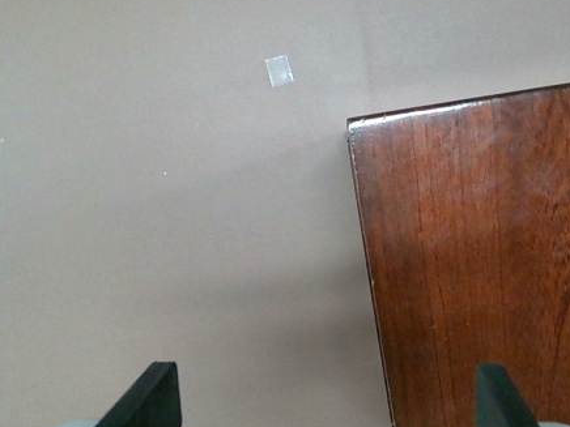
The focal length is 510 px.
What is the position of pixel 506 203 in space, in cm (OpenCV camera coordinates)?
(14.8, -0.7, 32.6)

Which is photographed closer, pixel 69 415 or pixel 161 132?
pixel 161 132

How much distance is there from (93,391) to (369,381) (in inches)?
12.48

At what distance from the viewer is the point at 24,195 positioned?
0.579 m

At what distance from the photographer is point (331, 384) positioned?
0.568 m

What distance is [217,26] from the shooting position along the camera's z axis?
1.749 feet

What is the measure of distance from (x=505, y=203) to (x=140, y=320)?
42.1 cm

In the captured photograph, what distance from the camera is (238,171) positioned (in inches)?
21.65

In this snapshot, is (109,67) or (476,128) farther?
(109,67)

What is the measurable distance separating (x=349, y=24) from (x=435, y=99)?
119 millimetres

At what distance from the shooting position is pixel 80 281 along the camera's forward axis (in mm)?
585

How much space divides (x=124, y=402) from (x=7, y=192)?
52.5 centimetres

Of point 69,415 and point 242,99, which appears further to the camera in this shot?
point 69,415

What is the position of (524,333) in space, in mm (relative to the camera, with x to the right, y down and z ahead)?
(165, 83, 335)

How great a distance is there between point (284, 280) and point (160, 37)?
0.948 ft

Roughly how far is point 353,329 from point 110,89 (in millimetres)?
369

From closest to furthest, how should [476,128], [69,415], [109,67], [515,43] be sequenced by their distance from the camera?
[476,128]
[515,43]
[109,67]
[69,415]

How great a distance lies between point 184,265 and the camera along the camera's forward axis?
0.569 m

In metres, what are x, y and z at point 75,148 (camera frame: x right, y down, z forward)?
(-0.225, -0.070, 0.566)

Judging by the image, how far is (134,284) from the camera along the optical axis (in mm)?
578

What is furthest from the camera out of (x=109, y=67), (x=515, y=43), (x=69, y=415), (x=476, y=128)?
(x=69, y=415)

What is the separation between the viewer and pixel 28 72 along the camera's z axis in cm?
56.1

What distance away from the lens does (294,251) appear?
21.81 inches
